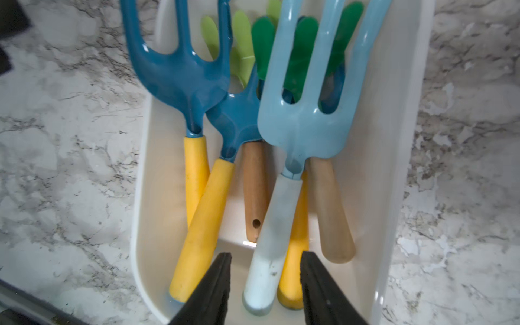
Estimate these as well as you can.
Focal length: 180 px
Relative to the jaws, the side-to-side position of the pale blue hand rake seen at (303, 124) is 2.6 centimetres to the right.
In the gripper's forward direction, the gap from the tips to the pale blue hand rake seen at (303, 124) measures 4.9 centimetres.
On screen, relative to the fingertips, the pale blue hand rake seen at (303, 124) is higher.
